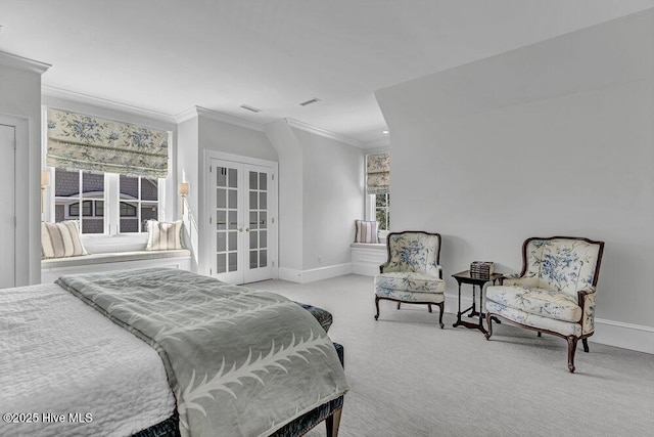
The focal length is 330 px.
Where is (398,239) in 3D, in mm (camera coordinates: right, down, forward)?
(911, 275, 4250)

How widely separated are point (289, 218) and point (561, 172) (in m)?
3.99

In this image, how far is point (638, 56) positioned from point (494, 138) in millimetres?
1312

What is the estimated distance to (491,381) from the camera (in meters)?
2.33

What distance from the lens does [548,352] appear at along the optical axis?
9.29 feet

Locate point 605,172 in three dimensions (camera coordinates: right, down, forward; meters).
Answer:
(2.63, -0.43, 3.13)

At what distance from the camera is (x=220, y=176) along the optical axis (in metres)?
5.15

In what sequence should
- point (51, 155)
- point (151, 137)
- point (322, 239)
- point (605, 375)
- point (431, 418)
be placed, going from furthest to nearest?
point (322, 239) > point (151, 137) > point (51, 155) > point (605, 375) > point (431, 418)

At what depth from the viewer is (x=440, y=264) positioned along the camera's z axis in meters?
4.21

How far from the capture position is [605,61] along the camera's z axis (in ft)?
9.69

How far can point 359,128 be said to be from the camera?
589 cm

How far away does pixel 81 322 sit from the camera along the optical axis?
1.41 metres

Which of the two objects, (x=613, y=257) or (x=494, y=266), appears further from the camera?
(x=494, y=266)

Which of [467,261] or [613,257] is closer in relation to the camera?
[613,257]

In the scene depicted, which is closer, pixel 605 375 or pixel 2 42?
pixel 605 375

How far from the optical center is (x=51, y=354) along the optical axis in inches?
43.4

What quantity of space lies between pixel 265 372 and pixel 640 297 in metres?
3.48

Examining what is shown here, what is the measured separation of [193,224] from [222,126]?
1.58 meters

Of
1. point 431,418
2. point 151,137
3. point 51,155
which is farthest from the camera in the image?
point 151,137

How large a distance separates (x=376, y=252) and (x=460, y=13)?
4399 millimetres

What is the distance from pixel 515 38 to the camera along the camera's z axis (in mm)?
2846

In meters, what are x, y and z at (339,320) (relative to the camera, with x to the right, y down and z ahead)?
(0.14, 1.13, 3.67)

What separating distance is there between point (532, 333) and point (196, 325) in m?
3.32
